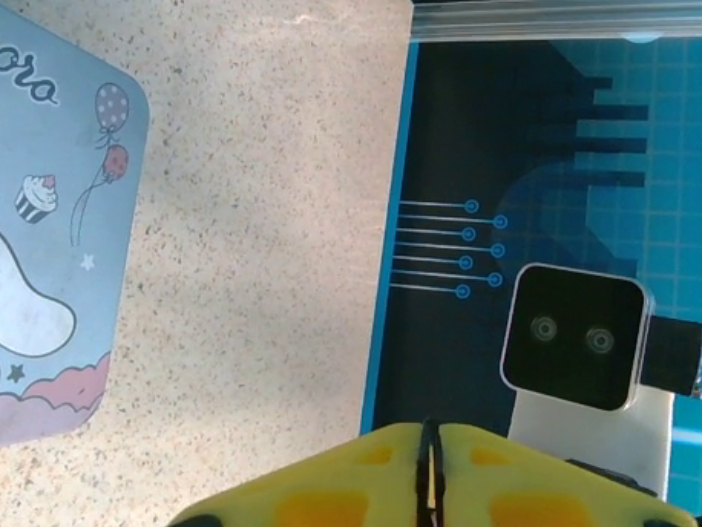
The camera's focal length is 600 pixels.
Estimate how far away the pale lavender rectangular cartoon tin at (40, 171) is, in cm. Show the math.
Physical span: about 12.9 cm
Edge pixels: (40, 29), (40, 435)
Span in the image = 435 - 29 = 406 px
Depth = focal length * physical span / span in the image = 600 * 12.9 / 406 = 19.1 cm
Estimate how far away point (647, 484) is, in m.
0.175
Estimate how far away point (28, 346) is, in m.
0.185
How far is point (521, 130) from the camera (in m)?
0.779
